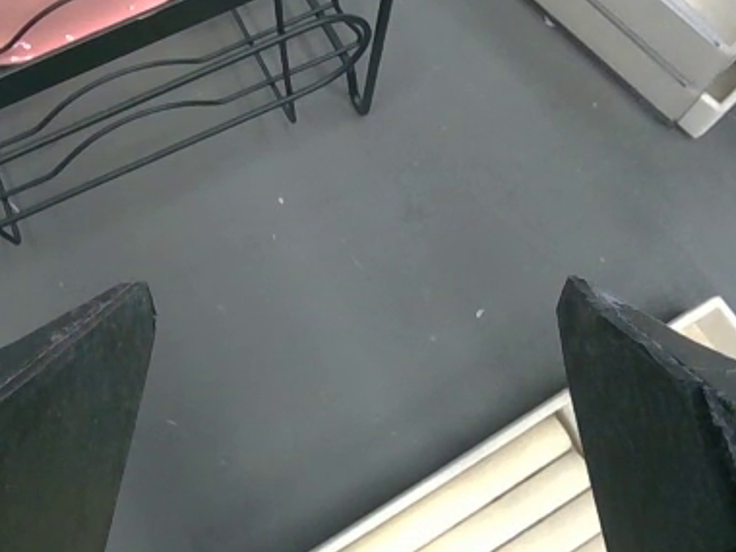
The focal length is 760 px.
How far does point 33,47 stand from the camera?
0.363 meters

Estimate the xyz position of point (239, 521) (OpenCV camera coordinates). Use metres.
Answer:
(-0.054, 0.101, 0.322)

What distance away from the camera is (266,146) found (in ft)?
1.202

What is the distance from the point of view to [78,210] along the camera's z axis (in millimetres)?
356

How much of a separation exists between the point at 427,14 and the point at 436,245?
0.126 meters

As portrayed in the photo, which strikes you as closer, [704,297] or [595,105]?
[704,297]

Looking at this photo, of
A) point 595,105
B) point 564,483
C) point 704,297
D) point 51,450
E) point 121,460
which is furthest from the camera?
point 595,105

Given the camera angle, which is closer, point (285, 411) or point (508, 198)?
point (285, 411)

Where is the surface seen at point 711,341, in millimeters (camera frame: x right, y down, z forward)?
(147, 28, 331)

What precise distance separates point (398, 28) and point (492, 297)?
5.85 inches

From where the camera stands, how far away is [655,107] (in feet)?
1.217

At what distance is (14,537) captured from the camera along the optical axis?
9.5 centimetres

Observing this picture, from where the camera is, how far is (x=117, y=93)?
0.369 meters

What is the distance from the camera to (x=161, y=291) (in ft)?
1.138

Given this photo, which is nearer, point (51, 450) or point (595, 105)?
point (51, 450)

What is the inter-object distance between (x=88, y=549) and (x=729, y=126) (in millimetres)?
355

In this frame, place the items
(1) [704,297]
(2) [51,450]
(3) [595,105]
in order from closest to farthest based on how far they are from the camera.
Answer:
(2) [51,450] < (1) [704,297] < (3) [595,105]

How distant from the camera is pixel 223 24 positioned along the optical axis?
37.5 centimetres

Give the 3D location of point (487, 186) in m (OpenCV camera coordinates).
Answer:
(0.057, -0.043, 0.362)

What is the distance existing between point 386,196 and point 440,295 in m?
0.054

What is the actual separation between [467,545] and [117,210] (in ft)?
0.706

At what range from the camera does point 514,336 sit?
34.4 cm

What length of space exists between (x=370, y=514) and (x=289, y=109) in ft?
0.617
